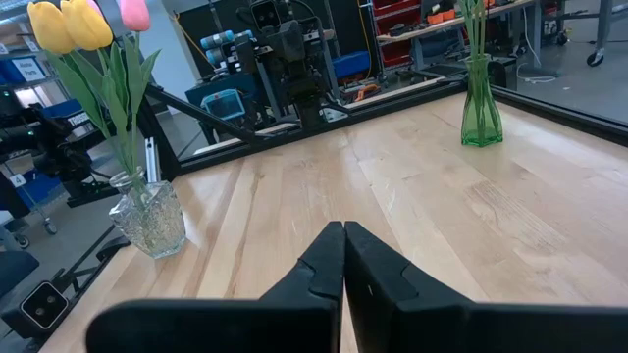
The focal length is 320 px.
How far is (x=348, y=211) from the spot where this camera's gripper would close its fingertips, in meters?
0.319

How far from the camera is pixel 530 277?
0.263 m

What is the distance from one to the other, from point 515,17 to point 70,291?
465.1 cm

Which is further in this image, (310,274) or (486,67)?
(486,67)

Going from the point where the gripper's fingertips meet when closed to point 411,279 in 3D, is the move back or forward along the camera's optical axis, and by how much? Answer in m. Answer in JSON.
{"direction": "back", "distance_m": 0.043}

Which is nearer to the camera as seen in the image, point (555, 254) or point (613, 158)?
point (555, 254)

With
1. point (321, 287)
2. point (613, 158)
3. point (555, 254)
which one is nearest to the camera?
point (321, 287)

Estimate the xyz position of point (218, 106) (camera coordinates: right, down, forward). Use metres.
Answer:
(-0.864, -0.641, 2.820)

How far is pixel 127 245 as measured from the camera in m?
0.518

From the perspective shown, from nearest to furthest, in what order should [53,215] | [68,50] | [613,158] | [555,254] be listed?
[555,254]
[68,50]
[613,158]
[53,215]

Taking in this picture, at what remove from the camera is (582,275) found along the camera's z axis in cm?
25.1

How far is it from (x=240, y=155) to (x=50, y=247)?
262.1 centimetres

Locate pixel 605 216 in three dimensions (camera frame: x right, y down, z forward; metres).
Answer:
(0.273, 0.035, 0.296)

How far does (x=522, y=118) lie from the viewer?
20.43 inches

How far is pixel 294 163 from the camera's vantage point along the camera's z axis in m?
0.626

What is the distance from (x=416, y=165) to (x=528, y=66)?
4.127 m

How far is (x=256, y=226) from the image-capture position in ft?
1.500

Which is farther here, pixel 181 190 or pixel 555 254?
pixel 181 190

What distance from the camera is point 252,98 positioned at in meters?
2.926

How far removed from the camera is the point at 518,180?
0.378 m

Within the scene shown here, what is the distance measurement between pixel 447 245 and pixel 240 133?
0.543 m

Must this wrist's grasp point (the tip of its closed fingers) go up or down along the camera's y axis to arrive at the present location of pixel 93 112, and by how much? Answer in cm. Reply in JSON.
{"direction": "up", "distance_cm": 9.3}

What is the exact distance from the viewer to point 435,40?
11.759 ft

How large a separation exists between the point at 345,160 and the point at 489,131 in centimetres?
23.1

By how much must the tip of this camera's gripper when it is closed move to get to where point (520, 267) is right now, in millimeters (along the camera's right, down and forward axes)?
(168, 59, 165)

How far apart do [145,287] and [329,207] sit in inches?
10.19

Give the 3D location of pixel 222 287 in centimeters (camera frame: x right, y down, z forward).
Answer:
(-10.6, 12.5, 36.1)
